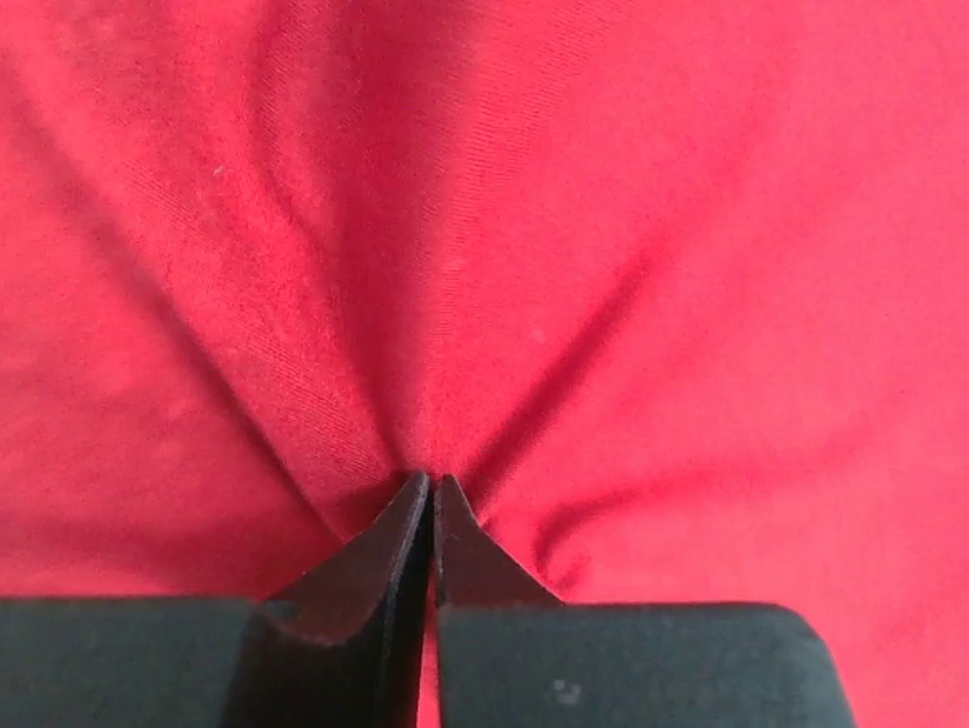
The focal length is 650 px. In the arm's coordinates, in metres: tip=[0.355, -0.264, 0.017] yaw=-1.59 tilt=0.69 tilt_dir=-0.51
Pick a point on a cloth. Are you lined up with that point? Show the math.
Cloth: at (625, 265)
Going straight down, the gripper lands at: (417, 476)
Offset right in the picture: about 0.054 m
Offset up in the picture: about 0.049 m
Picture right, in the arm's axes = (cos(yaw), sin(yaw)) = (cos(-1.59), sin(-1.59)) = (-0.019, -1.000)
Picture up, in the arm's axes = (-sin(yaw), cos(yaw)) = (1.000, -0.019)
Move = offset right * picture right + offset up * picture up = 0.054 * (-0.019, -1.000) + 0.049 * (1.000, -0.019) = (0.048, -0.055) m
Target = tip + move = (0.355, -0.264) + (0.048, -0.055) = (0.403, -0.319) m
Distance to move = sqrt(0.048^2 + (-0.055)^2) = 0.073 m
Lined up (within 0.02 m)? 0.073 >= 0.02, so no
